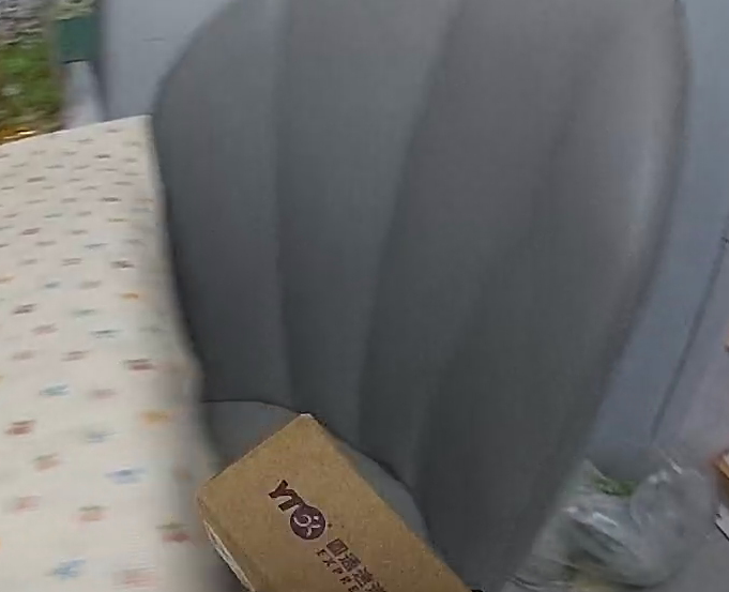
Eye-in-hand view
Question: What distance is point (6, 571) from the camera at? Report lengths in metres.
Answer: 0.17 metres

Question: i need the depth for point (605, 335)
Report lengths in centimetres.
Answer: 35 centimetres

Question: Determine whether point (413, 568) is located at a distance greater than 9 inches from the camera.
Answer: nope

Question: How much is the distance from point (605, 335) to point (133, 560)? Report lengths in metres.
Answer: 0.27 metres

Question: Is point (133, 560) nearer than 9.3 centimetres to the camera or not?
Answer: nope

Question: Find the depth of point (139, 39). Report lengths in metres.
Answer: 0.90 metres

